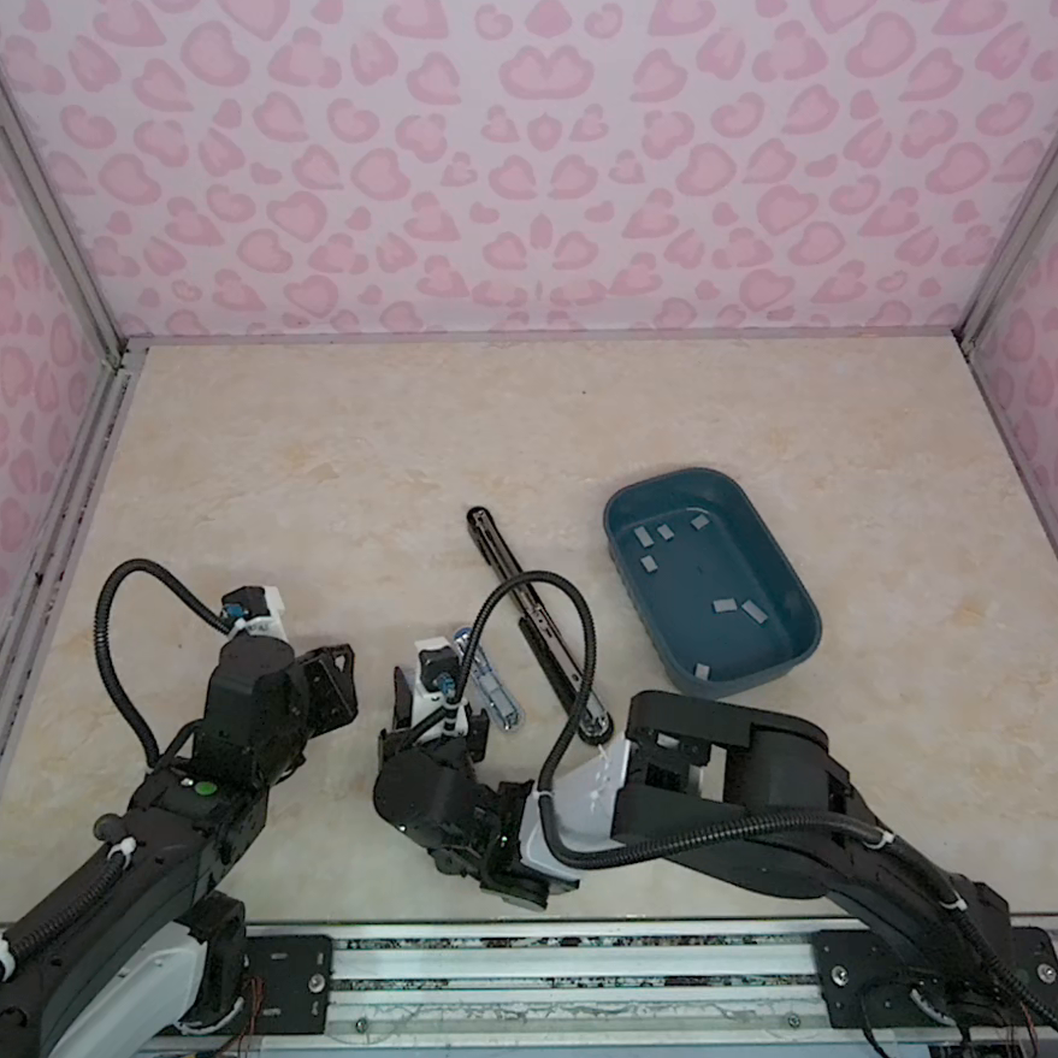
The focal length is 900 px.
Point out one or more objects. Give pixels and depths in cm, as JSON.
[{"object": "teal plastic tray", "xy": [690, 527], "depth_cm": 103.1}]
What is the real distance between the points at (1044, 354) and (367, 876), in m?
0.995
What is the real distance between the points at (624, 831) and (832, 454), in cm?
70.1
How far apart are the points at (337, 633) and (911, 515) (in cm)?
67.2
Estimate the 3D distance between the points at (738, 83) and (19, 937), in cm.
97.6
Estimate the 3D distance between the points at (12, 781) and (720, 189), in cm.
99.6
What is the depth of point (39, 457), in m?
1.107
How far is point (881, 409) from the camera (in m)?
1.160
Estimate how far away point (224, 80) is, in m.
0.987
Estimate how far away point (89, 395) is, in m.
1.235
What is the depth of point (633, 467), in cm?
109.3
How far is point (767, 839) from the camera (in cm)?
51.4
